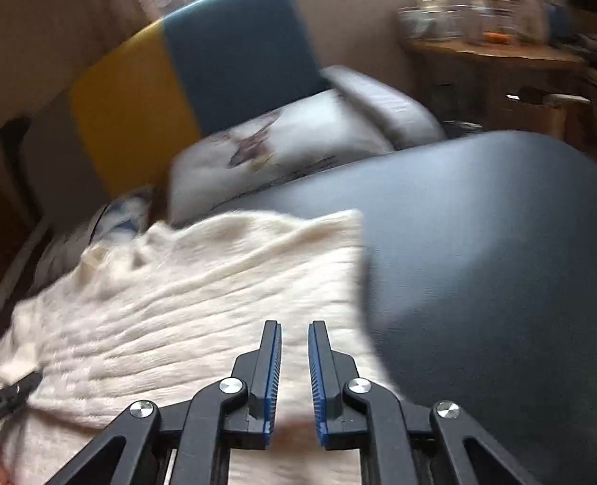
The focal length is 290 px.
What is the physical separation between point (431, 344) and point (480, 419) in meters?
0.060

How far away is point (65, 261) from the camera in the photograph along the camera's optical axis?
0.606 m

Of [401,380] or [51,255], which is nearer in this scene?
[401,380]

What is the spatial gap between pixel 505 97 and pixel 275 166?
2.302 ft

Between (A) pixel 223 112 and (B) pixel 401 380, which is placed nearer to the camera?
(B) pixel 401 380

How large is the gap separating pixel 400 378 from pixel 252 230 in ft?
0.564

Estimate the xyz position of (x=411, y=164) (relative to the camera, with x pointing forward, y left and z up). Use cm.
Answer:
(30.2, -12.7, 8.8)

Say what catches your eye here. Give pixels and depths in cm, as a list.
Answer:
- cluttered wooden table (490, 52): 55.4 cm

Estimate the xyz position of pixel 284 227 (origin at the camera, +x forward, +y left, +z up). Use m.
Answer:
(0.252, 0.012, 0.013)

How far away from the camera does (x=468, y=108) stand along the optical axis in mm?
877

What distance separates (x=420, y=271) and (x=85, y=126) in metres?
0.974

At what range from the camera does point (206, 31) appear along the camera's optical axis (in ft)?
1.992

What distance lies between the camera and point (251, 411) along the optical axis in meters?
0.070

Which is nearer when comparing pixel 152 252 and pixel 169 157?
pixel 152 252

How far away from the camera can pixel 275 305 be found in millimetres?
193

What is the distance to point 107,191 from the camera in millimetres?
793

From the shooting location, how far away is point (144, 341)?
7.85 inches

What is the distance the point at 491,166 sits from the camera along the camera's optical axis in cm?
26.3
